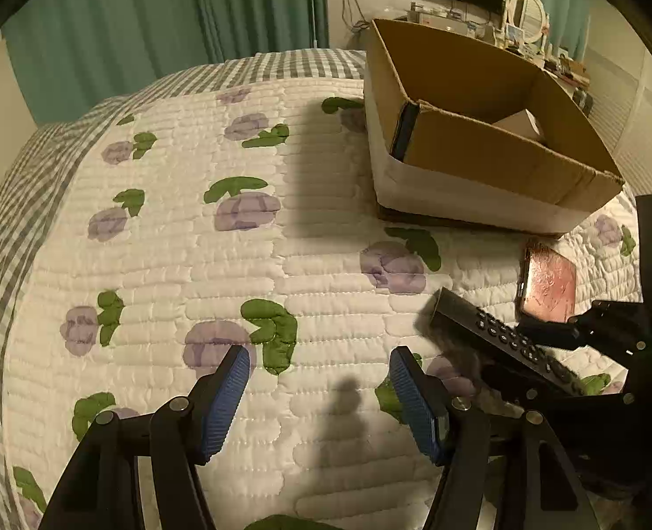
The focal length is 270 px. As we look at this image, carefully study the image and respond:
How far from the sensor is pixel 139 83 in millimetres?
848

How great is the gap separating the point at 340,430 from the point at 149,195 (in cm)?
24.0

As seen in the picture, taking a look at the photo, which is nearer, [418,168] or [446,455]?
[446,455]

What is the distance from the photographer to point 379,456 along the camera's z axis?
0.374 feet

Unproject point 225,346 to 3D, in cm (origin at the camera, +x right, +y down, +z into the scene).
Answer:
(-5.7, 4.6, 14.3)

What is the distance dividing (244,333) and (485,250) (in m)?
0.184

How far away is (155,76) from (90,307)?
1488 millimetres

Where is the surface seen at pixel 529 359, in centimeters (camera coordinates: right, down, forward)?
(12.3, 5.4, 12.1)

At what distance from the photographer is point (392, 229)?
0.189 m

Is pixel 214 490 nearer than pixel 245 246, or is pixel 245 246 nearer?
pixel 214 490

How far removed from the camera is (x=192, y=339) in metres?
0.144

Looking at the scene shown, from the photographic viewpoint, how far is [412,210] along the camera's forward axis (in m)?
0.183

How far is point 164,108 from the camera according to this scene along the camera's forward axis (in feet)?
0.843

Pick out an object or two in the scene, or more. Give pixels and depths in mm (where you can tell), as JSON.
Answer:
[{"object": "mirror", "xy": [526, 10]}, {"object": "box", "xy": [482, 155], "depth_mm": 126}]

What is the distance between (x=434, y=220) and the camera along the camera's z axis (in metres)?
0.195

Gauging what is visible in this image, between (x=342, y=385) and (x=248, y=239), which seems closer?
(x=342, y=385)

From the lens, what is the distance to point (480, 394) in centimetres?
13.4

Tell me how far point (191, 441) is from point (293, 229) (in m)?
0.148
